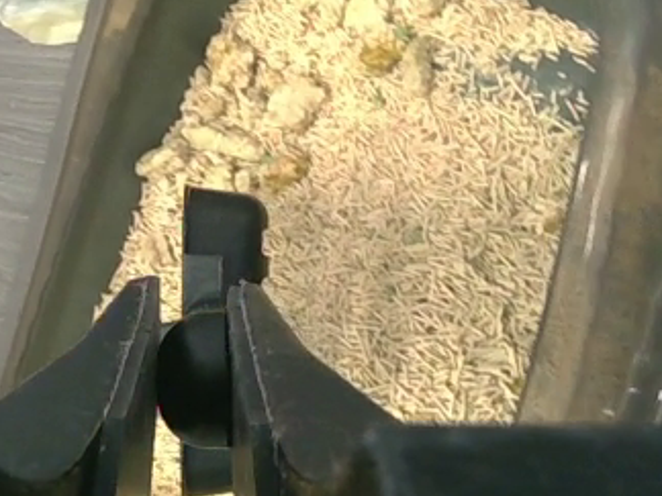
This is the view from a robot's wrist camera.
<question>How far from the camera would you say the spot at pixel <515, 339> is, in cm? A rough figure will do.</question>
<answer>Roughly 32 cm.</answer>
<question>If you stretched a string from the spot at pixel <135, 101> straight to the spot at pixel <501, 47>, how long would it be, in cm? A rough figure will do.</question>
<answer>Roughly 17 cm.</answer>
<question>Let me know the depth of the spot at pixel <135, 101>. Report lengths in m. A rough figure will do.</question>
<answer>Roughly 0.37 m.</answer>
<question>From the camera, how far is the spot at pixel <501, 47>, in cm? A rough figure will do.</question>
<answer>Roughly 34 cm.</answer>
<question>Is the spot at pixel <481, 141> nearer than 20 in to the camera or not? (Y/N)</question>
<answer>Y.</answer>
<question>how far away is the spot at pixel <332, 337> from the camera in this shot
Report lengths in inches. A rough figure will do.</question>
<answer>Roughly 14 in.</answer>
